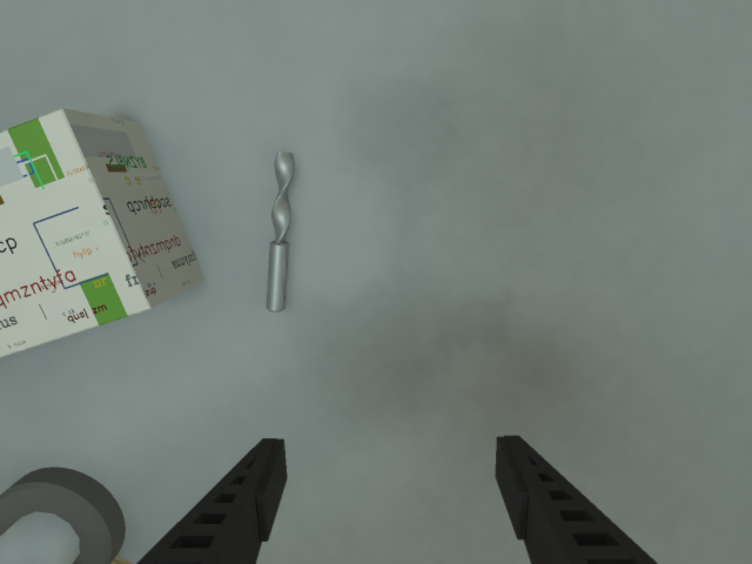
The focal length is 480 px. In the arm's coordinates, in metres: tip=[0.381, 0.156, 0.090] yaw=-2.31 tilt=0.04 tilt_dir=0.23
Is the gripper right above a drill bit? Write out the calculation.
Drill bit: at (280, 229)
Going straight down, the gripper lands at: (395, 308)
Gap right in the image ~ -0.068 m
Gap up in the image ~ 0.052 m
Image right, in the arm's axes = (cos(yaw), sin(yaw)) = (cos(-2.31), sin(-2.31)) = (-0.674, -0.739)
Image up, in the arm's axes = (-sin(yaw), cos(yaw)) = (0.739, -0.674)
Move = gap right * image right + gap up * image up = -0.068 * (-0.674, -0.739) + 0.052 * (0.739, -0.674) = (0.084, 0.015) m
Goal = tip + move = (0.381, 0.156) + (0.084, 0.015) = (0.465, 0.171) m
Distance to move = sqrt(0.084**2 + 0.015**2) = 0.085 m
Lined up (within 0.02 m)? 0.085 >= 0.02, so no
